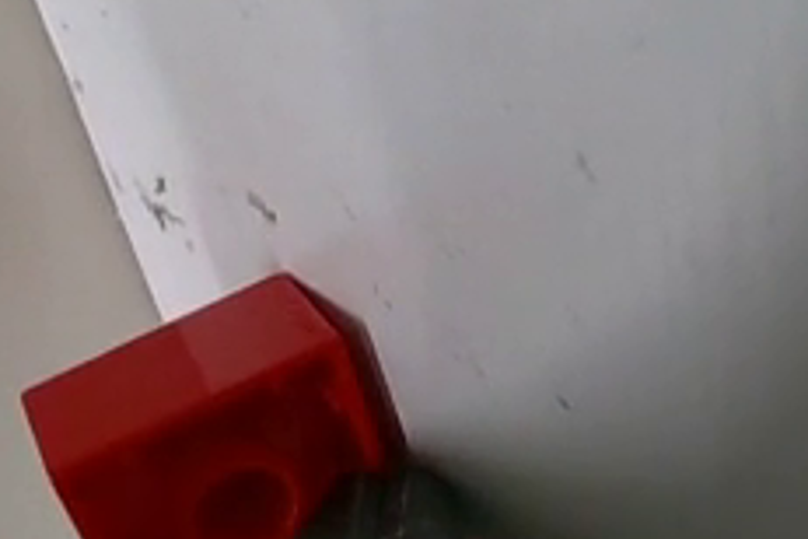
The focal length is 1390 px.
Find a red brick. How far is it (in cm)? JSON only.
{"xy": [208, 456], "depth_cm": 13.6}
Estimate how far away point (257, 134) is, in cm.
14.1
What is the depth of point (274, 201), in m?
0.146
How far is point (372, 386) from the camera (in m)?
0.144
